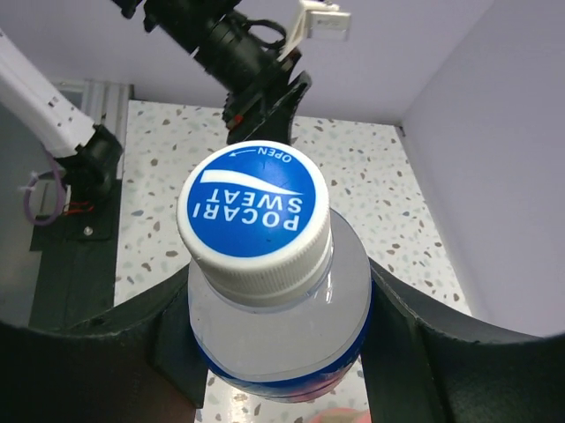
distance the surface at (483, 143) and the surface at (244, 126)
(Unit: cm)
approx 64.0 cm
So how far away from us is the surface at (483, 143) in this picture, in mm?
I'd say 764 mm.
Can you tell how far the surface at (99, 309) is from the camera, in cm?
The depth is 54.0 cm.
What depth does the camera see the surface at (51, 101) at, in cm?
46.2 cm.
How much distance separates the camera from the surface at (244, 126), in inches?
Roughly 13.4 in from the viewpoint.
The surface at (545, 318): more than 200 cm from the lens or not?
no
